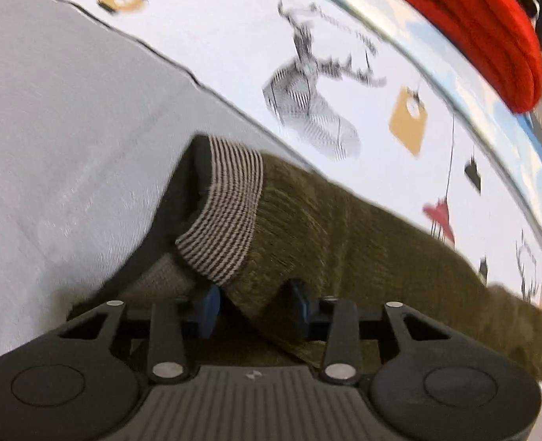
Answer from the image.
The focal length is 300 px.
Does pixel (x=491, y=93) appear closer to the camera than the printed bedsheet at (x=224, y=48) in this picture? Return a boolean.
false
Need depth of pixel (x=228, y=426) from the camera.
0.044 m
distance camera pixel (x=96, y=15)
0.220 m
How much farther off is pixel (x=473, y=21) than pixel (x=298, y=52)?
0.140 m
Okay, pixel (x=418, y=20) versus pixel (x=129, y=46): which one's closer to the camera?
pixel (x=129, y=46)
